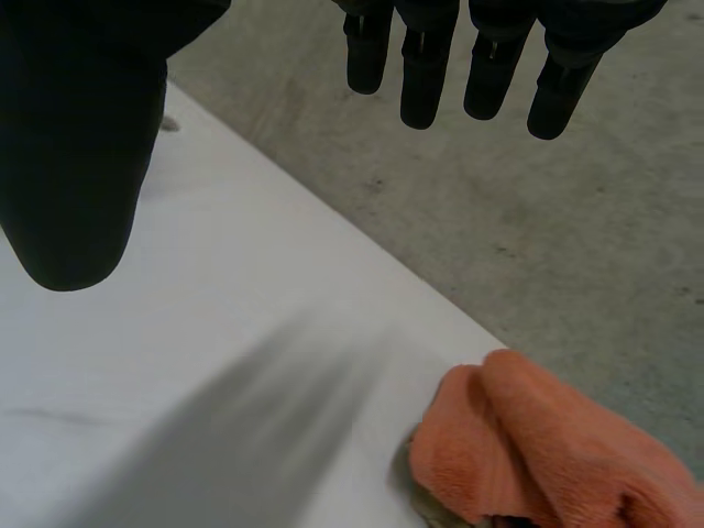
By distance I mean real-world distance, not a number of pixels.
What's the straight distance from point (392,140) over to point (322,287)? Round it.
28 cm.
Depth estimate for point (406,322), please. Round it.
50 cm.
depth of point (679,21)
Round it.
46 cm.
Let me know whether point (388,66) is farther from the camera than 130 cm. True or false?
False.
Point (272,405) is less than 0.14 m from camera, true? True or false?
False.
